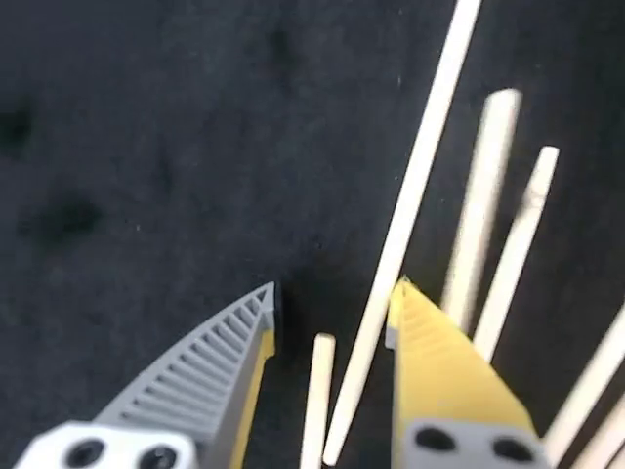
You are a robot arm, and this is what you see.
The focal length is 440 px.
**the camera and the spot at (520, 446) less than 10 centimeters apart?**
yes

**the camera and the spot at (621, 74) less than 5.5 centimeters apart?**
no

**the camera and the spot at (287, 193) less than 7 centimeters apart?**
no

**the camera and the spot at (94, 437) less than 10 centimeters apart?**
yes

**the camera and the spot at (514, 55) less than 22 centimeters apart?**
yes

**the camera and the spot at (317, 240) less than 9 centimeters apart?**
no

